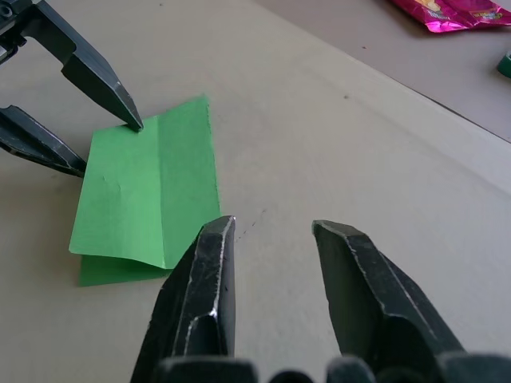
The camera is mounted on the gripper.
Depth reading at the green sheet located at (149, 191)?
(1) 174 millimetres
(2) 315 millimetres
(1)
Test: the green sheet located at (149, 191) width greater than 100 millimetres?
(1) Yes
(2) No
(2)
